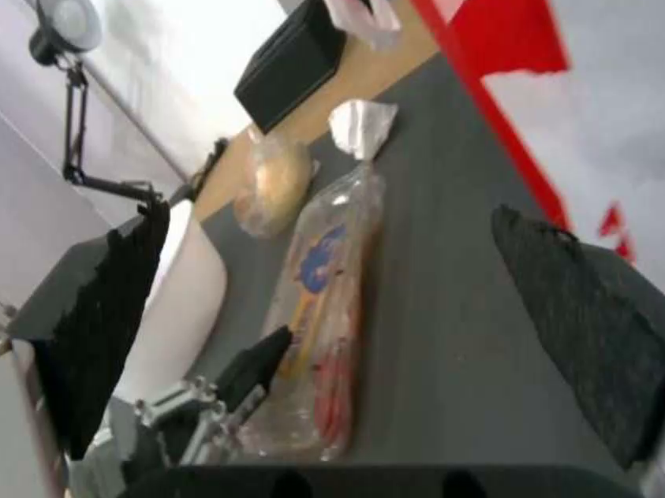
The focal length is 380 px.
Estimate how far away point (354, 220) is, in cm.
33.7
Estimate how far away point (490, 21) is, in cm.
12.8
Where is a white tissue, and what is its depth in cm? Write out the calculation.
Pixel: (360, 123)
Opposite edges: (331, 115), (387, 136)
Size in the image = √((387 - 331)² + (136 - 115)²) = 60 px
Real size ≈ 6.5 cm
Distance = focal length · real size / size in the image = 380 · 6.5 / 60 = 41.2 cm
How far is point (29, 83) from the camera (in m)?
1.109
